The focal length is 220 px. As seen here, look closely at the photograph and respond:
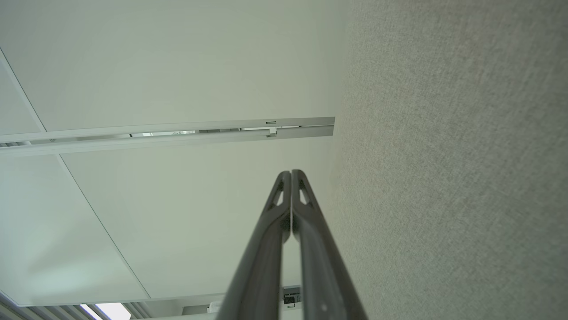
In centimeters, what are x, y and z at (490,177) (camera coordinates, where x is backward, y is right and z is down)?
(-12.1, 11.9, 1.1)

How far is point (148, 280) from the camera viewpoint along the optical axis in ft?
3.933

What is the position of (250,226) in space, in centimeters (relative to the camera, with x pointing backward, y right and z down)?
(-100.8, -14.7, 31.0)

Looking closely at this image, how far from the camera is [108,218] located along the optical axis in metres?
0.953

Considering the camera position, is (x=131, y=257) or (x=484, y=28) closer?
(x=484, y=28)

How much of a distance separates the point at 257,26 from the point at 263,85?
16.2 centimetres

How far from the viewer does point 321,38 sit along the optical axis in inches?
25.06

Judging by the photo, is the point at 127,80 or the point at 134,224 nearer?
the point at 127,80

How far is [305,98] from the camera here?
28.57 inches

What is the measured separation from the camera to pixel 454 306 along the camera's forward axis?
5.88 inches

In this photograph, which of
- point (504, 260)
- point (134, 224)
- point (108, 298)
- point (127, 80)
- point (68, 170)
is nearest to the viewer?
point (504, 260)

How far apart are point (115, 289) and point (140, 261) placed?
0.326m

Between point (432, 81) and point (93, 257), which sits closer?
point (432, 81)

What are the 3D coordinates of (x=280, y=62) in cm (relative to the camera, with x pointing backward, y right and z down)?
(-66.4, -0.6, -29.1)

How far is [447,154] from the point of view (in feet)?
0.489

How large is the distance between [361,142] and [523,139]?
18.1 centimetres

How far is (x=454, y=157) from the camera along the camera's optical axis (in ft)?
0.469

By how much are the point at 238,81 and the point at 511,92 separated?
2.189ft

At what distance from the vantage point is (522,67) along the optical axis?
100mm

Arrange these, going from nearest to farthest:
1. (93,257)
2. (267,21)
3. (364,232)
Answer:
(364,232), (267,21), (93,257)

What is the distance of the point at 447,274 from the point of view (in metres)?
0.155

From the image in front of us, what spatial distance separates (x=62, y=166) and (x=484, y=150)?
1.164m

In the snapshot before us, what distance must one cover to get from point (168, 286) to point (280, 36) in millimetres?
1403
